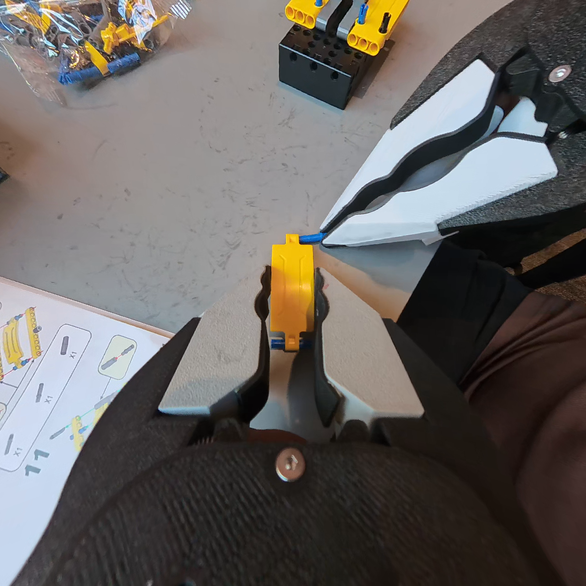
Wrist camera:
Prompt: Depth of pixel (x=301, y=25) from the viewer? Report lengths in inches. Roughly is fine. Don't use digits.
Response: Seven inches.

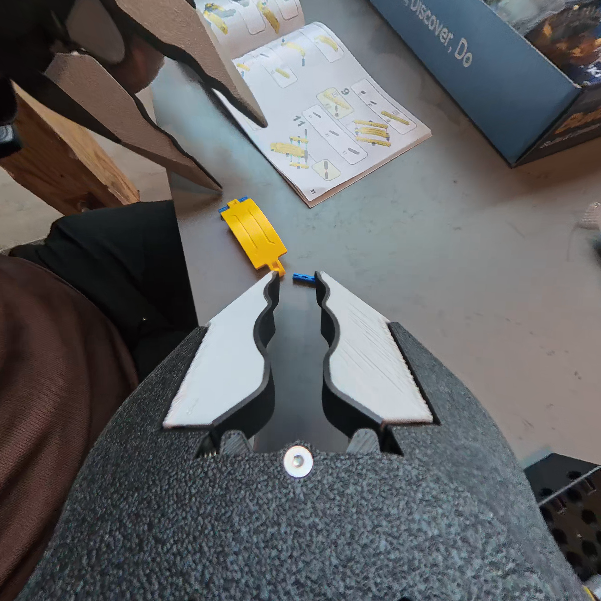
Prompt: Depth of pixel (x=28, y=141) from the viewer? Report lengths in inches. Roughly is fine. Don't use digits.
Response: Twenty-five inches.

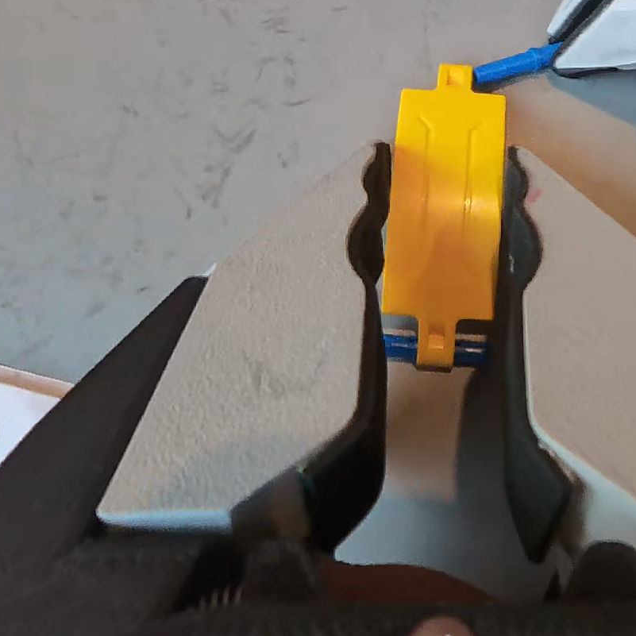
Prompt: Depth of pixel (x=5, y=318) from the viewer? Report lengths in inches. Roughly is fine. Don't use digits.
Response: Six inches.

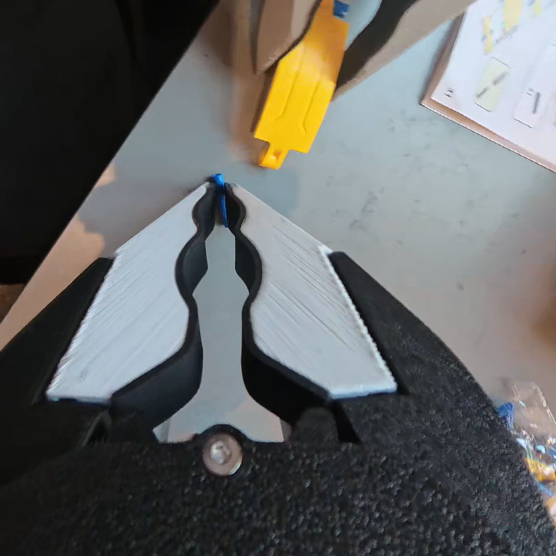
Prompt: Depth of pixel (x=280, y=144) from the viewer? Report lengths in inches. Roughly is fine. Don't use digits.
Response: Six inches.

